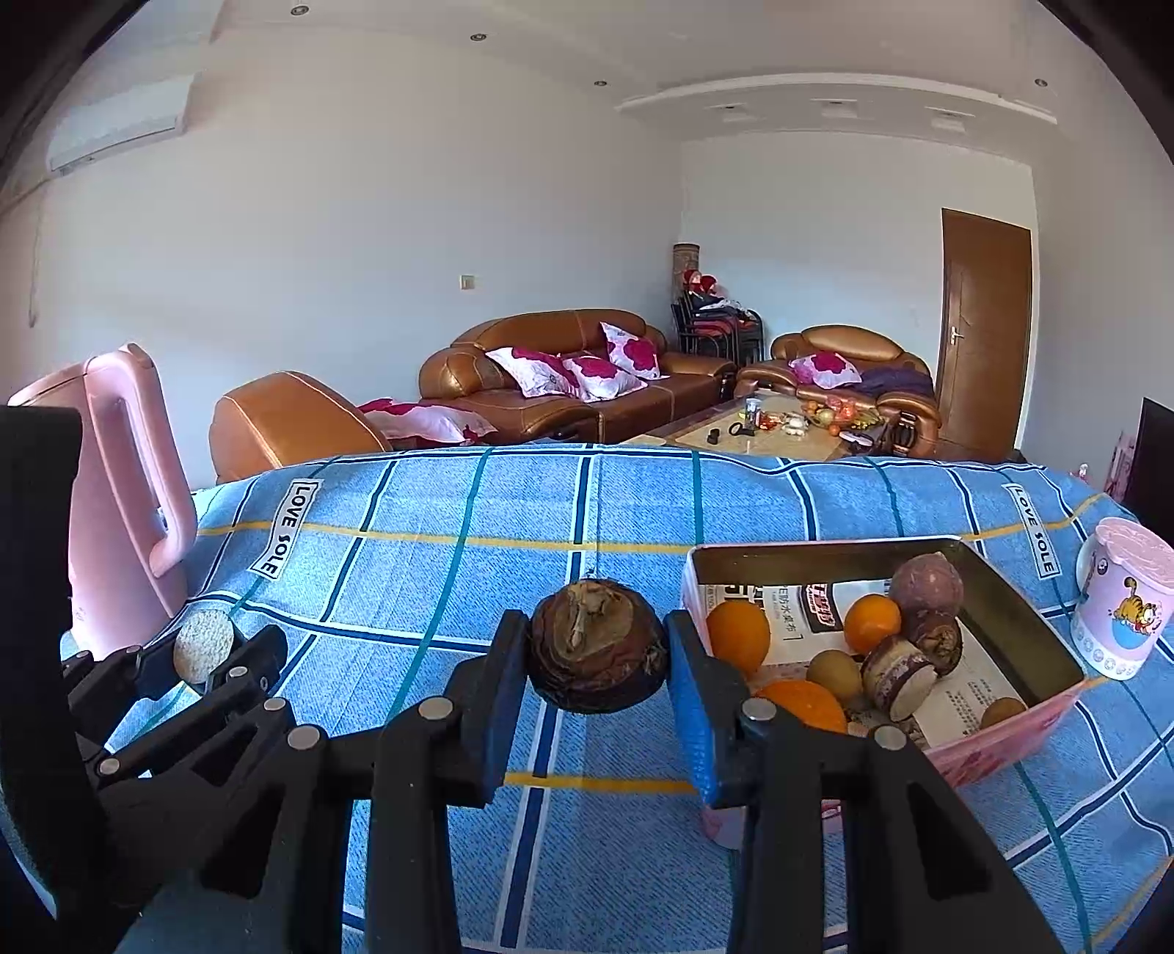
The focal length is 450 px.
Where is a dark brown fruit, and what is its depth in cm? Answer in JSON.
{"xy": [596, 650], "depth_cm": 10.2}
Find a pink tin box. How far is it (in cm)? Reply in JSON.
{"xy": [752, 577], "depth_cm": 25.2}
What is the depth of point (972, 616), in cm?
20.9
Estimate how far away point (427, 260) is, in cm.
216.5
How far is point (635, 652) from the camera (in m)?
0.103
